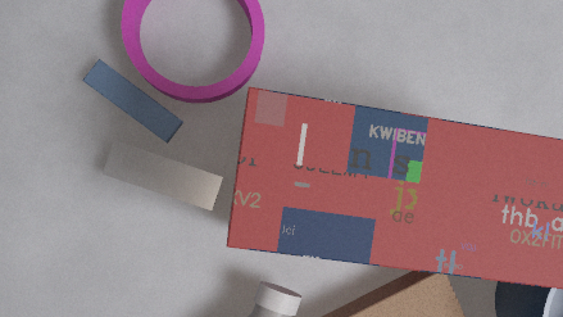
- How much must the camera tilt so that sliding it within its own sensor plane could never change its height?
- Around 5°
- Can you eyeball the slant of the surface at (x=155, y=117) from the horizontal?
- Around 0°
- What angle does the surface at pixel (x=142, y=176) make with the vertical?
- Around 90°
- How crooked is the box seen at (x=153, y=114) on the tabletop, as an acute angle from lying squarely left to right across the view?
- Around 37°
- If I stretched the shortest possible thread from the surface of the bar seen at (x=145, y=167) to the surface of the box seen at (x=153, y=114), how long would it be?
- Around 1cm
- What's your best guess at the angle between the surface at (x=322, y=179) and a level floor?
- Around 0°
